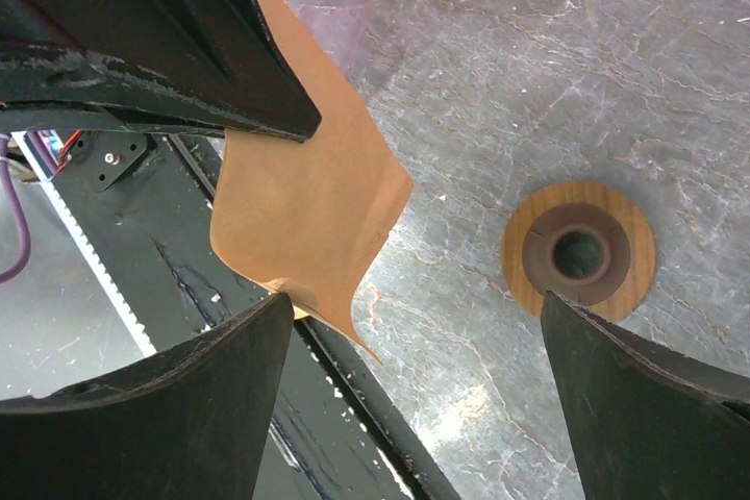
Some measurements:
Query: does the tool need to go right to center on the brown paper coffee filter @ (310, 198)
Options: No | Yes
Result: No
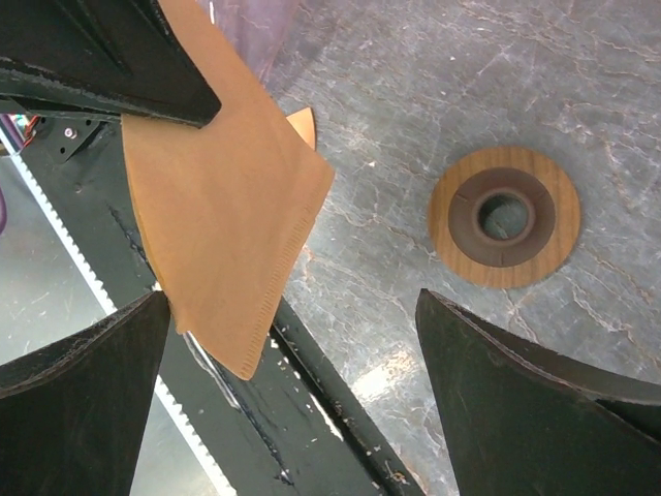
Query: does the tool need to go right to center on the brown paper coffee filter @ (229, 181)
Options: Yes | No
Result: No
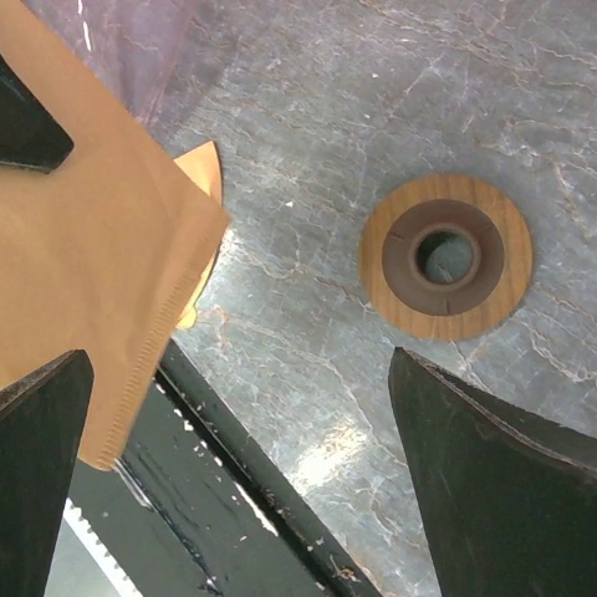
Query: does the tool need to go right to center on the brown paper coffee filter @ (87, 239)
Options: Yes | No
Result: No
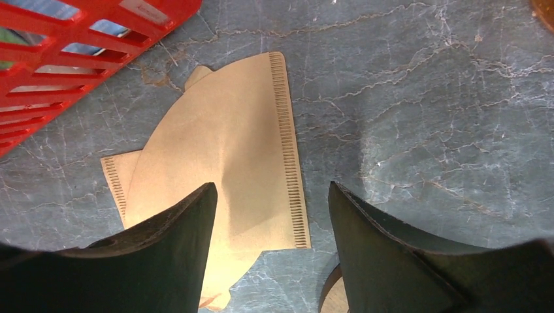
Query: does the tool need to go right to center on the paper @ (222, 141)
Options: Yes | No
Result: No
